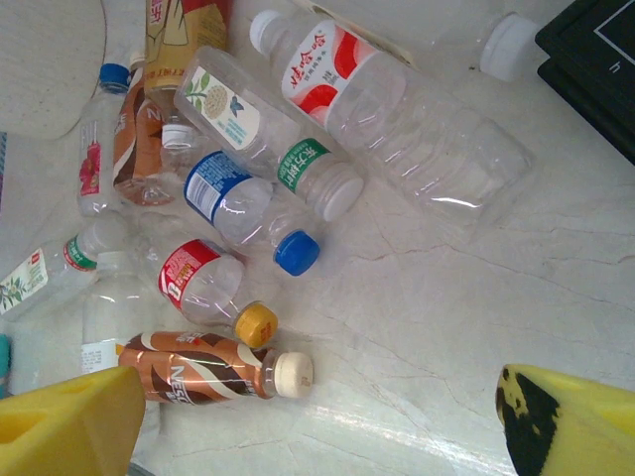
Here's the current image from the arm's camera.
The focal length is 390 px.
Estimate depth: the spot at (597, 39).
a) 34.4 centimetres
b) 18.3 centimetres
b) 18.3 centimetres
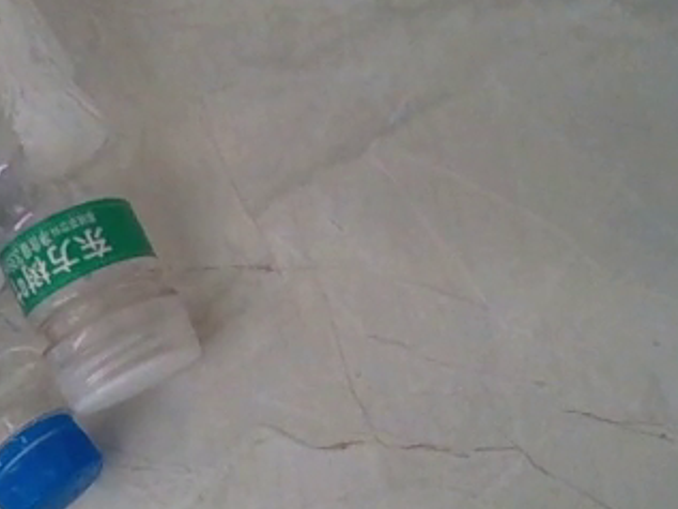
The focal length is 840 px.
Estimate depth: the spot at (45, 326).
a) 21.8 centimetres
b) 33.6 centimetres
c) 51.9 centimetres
a) 21.8 centimetres
